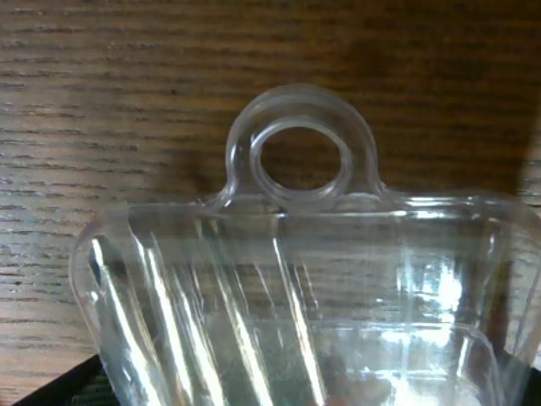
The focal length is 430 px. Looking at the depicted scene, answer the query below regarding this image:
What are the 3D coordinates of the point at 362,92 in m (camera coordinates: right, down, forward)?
(0.014, -0.017, 0.067)

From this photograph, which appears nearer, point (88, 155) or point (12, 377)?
point (88, 155)

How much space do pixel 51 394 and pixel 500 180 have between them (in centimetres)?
8.3

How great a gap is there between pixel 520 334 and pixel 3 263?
108mm

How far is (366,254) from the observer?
0.241 ft

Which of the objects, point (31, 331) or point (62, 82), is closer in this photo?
point (62, 82)

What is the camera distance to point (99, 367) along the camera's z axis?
0.084 meters

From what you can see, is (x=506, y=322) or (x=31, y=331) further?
(x=31, y=331)

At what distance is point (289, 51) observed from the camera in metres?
0.066

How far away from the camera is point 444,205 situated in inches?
2.83

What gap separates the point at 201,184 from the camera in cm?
7.9

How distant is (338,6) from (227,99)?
2.2 centimetres

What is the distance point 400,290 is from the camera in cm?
7.5

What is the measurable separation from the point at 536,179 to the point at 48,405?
87 mm

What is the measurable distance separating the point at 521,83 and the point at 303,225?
4.0cm

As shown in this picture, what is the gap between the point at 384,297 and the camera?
0.076 meters

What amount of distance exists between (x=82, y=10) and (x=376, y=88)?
0.045m

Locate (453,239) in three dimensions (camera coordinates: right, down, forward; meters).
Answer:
(0.031, 0.006, 0.072)

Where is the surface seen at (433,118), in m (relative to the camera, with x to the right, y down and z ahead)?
(0.026, -0.013, 0.067)

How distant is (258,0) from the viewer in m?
0.063

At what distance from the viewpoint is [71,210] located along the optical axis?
0.086 meters
